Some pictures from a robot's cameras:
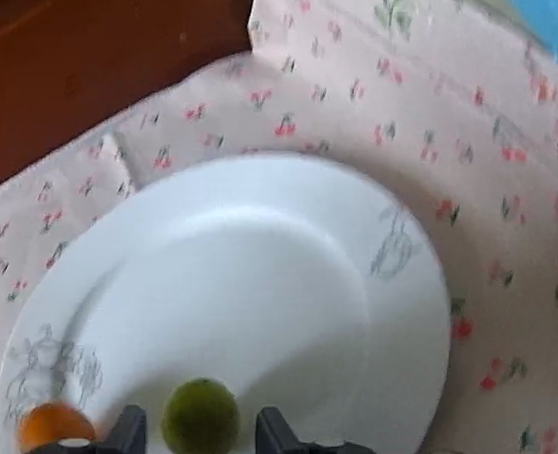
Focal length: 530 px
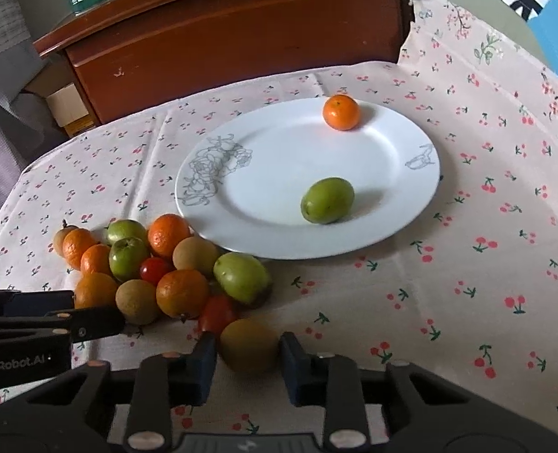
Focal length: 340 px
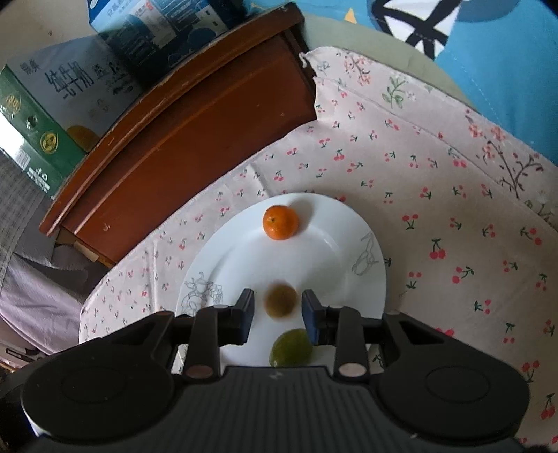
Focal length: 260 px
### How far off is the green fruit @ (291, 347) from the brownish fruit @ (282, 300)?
roughly 4.6 centimeters

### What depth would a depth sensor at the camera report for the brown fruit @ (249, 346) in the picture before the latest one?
roughly 13.2 centimeters

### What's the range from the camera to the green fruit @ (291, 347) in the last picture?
roughly 16.0 centimeters

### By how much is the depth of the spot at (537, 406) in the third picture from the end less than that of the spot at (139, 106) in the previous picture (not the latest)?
25.9 centimeters

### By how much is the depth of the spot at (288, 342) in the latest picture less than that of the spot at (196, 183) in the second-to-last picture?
10.3 centimeters

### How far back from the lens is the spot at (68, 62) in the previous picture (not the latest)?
roughly 36.5 centimeters

